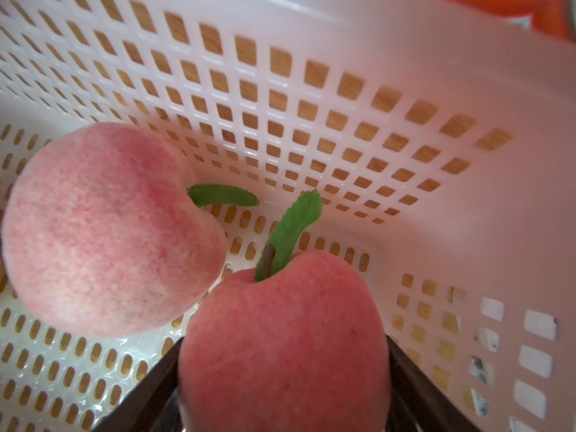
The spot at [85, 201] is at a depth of 2.9 in.
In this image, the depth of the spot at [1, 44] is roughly 4.0 in.
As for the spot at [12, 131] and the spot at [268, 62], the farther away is the spot at [12, 131].
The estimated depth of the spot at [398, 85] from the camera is 2.5 in.
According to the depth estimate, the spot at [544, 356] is 3.1 in from the camera.
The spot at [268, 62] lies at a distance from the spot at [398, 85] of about 1.4 in.
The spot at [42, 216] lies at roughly 2.9 in from the camera.
